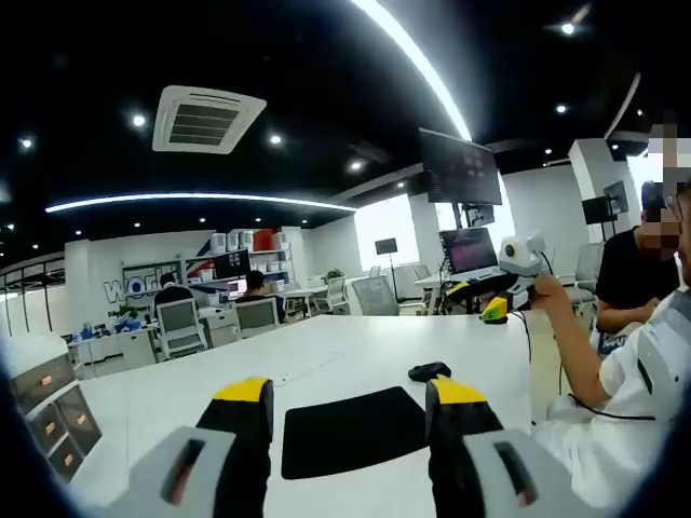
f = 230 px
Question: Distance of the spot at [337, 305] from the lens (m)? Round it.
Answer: approx. 4.0 m

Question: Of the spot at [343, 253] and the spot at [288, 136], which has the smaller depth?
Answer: the spot at [288, 136]

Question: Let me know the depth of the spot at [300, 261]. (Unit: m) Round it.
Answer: approx. 6.2 m

